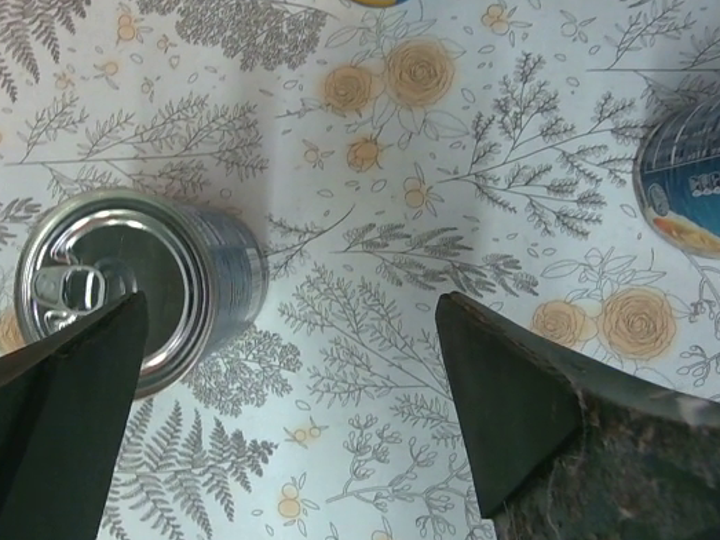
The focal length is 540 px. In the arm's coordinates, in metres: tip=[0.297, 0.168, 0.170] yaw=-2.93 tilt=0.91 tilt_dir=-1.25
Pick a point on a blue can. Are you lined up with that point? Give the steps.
Blue can: at (683, 161)
Going straight down, the gripper lands at: (337, 275)
Offset right in the picture ≈ 0.162 m
Offset up in the picture ≈ 0.053 m
Picture right, in the arm's axes = (cos(yaw), sin(yaw)) = (cos(-2.93), sin(-2.93)) = (-0.978, -0.210)
Picture up, in the arm's axes = (-sin(yaw), cos(yaw)) = (0.210, -0.978)
Move = offset right * picture right + offset up * picture up = 0.162 * (-0.978, -0.210) + 0.053 * (0.210, -0.978) = (-0.147, -0.086) m
New position = tip + move = (0.297, 0.168) + (-0.147, -0.086) = (0.150, 0.082) m
Length of the move = sqrt((-0.147)^2 + (-0.086)^2) = 0.170 m
Lined up (within 0.02 m)? 0.170 >= 0.02, so no
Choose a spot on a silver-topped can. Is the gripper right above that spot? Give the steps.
Silver-topped can: at (112, 244)
Going straight down, the gripper lands at: (337, 275)
Offset right in the picture ≈ -0.082 m
Offset up in the picture ≈ 0.017 m
Picture right, in the arm's axes = (cos(yaw), sin(yaw)) = (cos(-2.93), sin(-2.93)) = (-0.978, -0.210)
Picture up, in the arm's axes = (-sin(yaw), cos(yaw)) = (0.210, -0.978)
Move = offset right * picture right + offset up * picture up = -0.082 * (-0.978, -0.210) + 0.017 * (0.210, -0.978) = (0.084, 0.001) m
New position = tip + move = (0.297, 0.168) + (0.084, 0.001) = (0.381, 0.169) m
Length of the move = sqrt(0.084^2 + 0.001^2) = 0.084 m
Lined up (within 0.02 m)? 0.084 >= 0.02, so no
